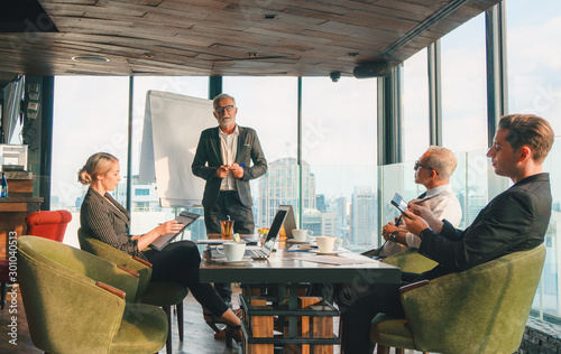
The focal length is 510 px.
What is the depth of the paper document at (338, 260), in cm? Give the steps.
Edges: (298, 258), (370, 262)
Actual size ≈ 28.6 cm
Apparent size = √((370 - 298)² + (262 - 258)²) = 72 px
Distance = focal length × actual size / apparent size = 510 × 28.6 / 72 = 202.6 cm
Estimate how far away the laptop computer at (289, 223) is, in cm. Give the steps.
Edges: (283, 205), (292, 238)
Actual size ≈ 20.9 cm
Apparent size = √((292 - 283)² + (238 - 205)²) = 34 px
Distance = focal length × actual size / apparent size = 510 × 20.9 / 34 = 313.5 cm
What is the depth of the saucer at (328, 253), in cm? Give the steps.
Edges: (309, 251), (347, 251)
Actual size ≈ 17.3 cm
Apparent size = 347 - 309 = 38 px
Distance = focal length × actual size / apparent size = 510 × 17.3 / 38 = 232.2 cm
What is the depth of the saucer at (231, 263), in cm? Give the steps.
Edges: (211, 262), (252, 261)
Actual size ≈ 15.3 cm
Apparent size = √((252 - 211)² + (262 - 261)²) = 41 px
Distance = focal length × actual size / apparent size = 510 × 15.3 / 41 = 190.3 cm
